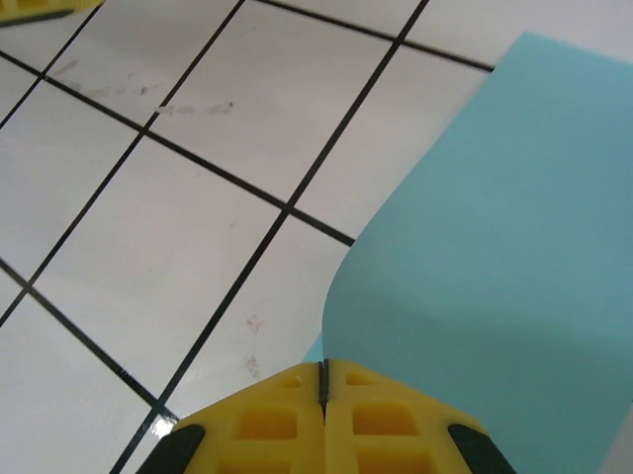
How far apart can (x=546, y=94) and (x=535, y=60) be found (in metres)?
0.02

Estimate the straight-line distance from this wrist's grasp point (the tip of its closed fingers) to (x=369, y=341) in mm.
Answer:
59

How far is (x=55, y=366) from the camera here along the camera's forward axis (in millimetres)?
179

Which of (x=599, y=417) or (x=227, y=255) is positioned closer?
(x=599, y=417)

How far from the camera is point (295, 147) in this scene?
185 millimetres

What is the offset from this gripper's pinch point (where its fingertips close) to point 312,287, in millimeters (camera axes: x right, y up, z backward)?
(-4, 15, -69)

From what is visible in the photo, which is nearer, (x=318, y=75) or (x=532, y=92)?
(x=532, y=92)

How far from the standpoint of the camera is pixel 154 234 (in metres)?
0.19

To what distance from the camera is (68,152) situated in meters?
0.22

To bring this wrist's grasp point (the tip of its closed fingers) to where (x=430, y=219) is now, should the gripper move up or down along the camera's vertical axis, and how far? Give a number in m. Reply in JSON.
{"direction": "up", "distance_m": 0.043}

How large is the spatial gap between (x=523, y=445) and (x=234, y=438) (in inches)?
4.37

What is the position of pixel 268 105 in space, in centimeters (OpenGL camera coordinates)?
(-2.4, 6.9, -19.7)

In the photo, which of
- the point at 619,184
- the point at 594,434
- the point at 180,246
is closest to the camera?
the point at 594,434

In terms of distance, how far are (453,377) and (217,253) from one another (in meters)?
0.11

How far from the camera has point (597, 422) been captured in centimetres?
12.5

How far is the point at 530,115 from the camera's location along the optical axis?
163mm

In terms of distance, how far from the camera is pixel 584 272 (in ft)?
0.46

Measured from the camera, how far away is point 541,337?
13.7 cm

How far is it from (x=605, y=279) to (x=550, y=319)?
0.95 inches

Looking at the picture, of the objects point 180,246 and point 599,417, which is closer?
point 599,417

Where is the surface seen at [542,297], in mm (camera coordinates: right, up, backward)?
(82, -21, -141)

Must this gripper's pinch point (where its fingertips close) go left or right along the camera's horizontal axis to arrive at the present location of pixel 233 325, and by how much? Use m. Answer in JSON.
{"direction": "left", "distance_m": 0.037}

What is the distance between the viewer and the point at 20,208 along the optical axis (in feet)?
0.71

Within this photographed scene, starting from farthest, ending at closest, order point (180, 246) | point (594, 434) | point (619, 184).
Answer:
point (180, 246), point (619, 184), point (594, 434)

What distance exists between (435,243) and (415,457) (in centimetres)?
10.8

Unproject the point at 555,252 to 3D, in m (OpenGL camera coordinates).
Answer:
(0.089, -0.004, -0.144)

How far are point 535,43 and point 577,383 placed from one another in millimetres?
143
